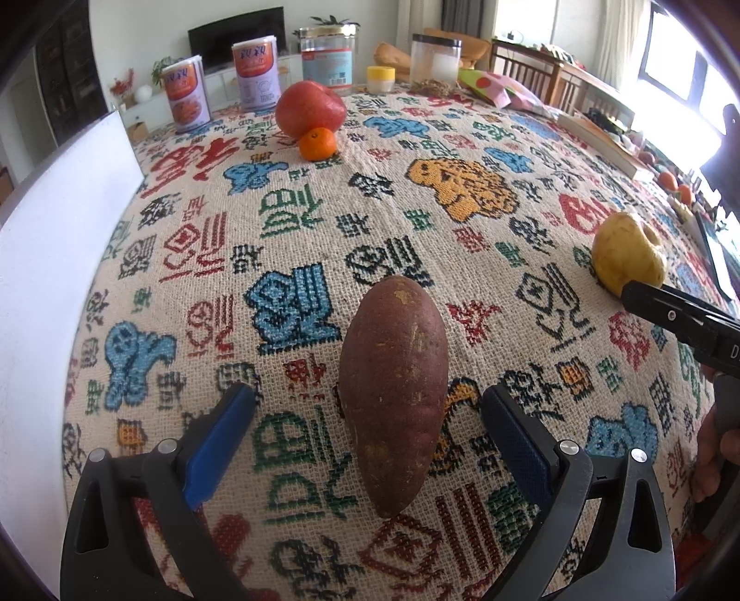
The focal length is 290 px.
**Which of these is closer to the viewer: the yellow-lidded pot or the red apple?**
The red apple.

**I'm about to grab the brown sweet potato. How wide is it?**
0.036 m.

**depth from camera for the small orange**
0.212 m.

